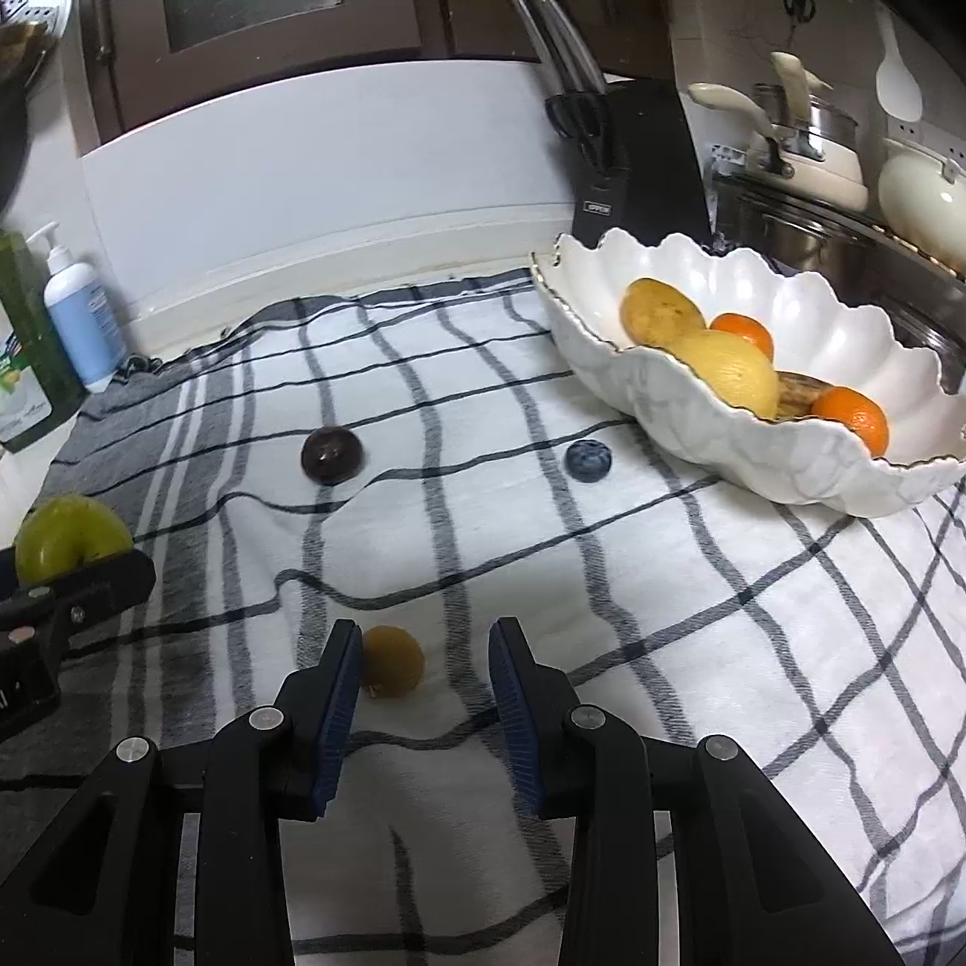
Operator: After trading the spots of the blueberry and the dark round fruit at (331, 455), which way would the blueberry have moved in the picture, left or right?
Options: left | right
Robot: left
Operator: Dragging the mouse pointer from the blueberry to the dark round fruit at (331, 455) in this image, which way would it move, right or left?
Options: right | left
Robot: left
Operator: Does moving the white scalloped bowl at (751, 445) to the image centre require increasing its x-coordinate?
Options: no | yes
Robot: no
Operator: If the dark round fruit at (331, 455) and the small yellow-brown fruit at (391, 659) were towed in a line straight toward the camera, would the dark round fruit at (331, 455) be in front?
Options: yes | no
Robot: no
